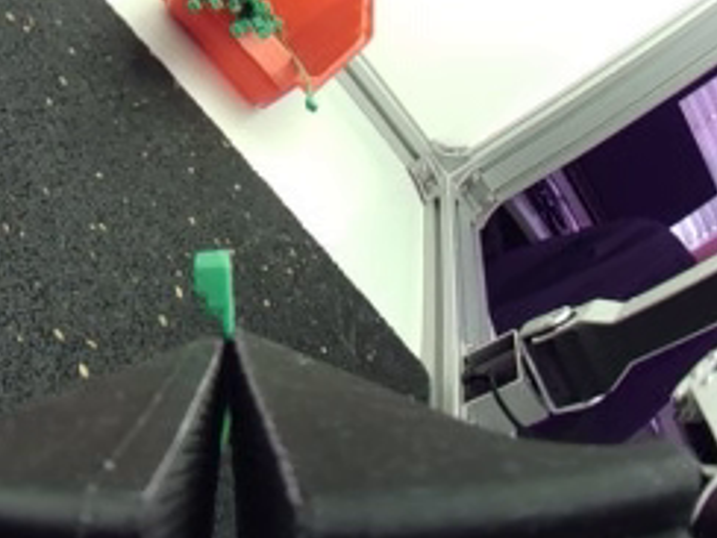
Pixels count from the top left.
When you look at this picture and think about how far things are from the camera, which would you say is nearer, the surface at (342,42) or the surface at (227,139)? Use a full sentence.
Looking at the surface at (342,42) and the surface at (227,139), what sits nearer the lens is the surface at (227,139).

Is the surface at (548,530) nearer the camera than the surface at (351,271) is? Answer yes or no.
Yes.

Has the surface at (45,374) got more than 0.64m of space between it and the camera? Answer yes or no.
No.

